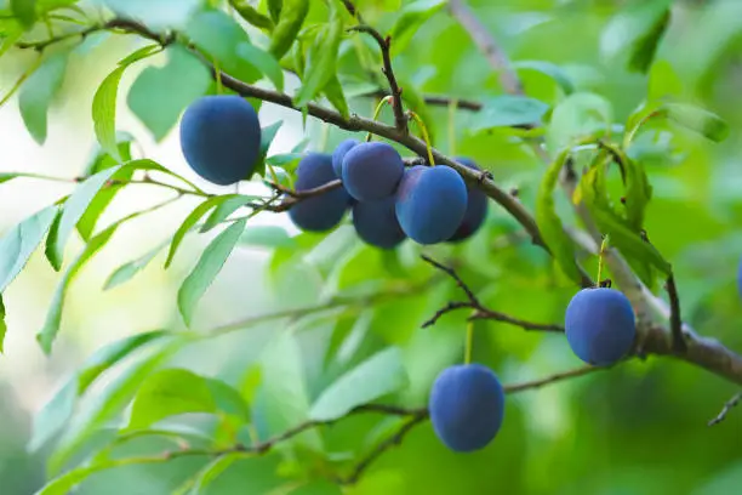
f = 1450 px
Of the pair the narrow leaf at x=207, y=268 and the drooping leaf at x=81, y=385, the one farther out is the drooping leaf.
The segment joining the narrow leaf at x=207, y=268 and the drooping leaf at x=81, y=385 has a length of 4.7 inches.
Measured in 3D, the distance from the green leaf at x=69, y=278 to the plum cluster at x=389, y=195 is 4.7 inches.
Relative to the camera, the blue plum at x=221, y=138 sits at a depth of 19.6 inches.
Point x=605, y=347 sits 19.8 inches from the camera.
